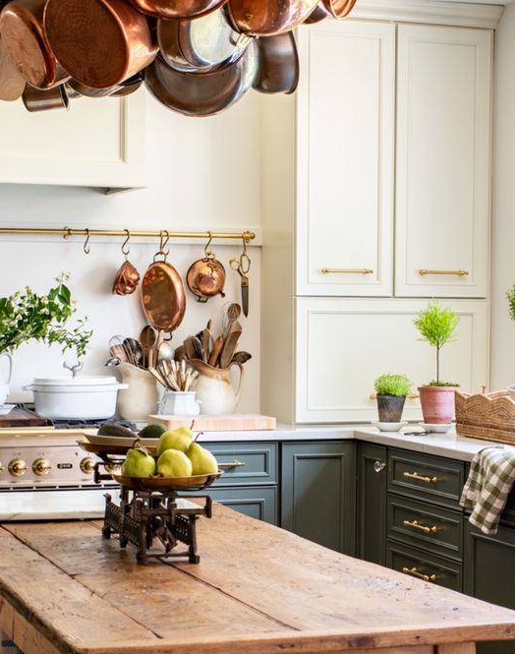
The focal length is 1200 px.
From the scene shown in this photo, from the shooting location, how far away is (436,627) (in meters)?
1.88

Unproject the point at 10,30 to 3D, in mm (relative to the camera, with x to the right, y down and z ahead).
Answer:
(-490, -587, 2388)

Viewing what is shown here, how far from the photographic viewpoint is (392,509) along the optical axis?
4295 mm

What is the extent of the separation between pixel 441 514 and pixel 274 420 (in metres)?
0.83

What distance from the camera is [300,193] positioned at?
4689 millimetres

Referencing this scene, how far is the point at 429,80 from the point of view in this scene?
15.9ft

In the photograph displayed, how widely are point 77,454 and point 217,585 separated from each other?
2.22 meters

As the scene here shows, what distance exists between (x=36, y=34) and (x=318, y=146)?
248 centimetres

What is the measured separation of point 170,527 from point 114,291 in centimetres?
258

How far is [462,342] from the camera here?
16.1ft

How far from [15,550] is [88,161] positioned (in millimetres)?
2276

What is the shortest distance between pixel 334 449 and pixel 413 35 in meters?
1.68

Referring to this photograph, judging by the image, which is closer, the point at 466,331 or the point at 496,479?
the point at 496,479

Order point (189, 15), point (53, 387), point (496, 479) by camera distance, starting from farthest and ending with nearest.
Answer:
point (53, 387)
point (496, 479)
point (189, 15)

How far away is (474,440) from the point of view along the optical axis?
13.5ft

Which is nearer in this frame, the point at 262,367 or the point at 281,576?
the point at 281,576

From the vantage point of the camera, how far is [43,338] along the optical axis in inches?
184

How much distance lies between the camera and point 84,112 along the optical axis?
4483mm

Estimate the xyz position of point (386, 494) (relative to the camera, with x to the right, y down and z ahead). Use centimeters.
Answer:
(47, 61, 433)

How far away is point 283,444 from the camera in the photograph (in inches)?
177

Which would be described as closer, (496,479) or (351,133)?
(496,479)

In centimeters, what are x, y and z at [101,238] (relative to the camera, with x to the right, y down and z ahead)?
(-64, -36, 491)

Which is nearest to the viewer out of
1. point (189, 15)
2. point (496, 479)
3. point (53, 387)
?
point (189, 15)
